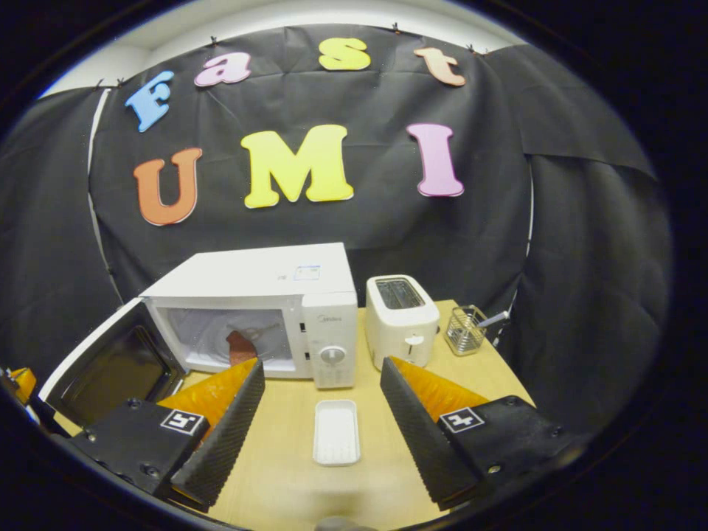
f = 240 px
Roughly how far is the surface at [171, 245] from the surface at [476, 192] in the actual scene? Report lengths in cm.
118 cm
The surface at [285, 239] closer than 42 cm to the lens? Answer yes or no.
No
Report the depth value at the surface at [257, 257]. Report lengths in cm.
53 cm
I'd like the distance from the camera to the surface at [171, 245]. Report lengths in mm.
712 mm
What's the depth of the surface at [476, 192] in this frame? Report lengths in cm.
75 cm
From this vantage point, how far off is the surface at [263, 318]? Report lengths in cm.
61 cm
